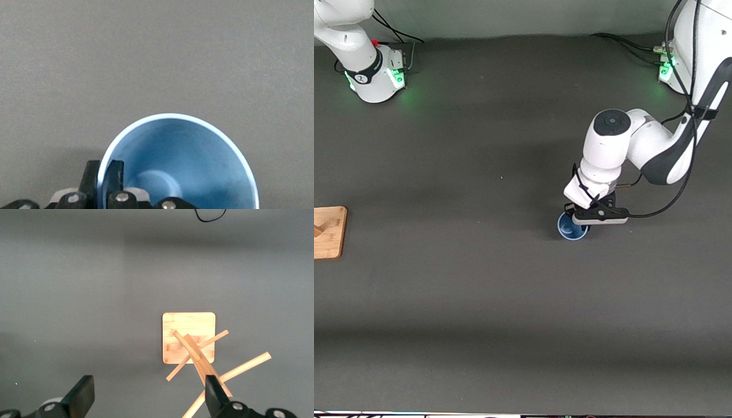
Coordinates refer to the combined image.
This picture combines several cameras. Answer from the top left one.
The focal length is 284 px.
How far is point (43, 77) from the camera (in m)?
0.244
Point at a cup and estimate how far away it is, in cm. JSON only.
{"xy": [194, 175], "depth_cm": 19.8}
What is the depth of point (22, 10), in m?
0.251
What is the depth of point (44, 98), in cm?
24.1
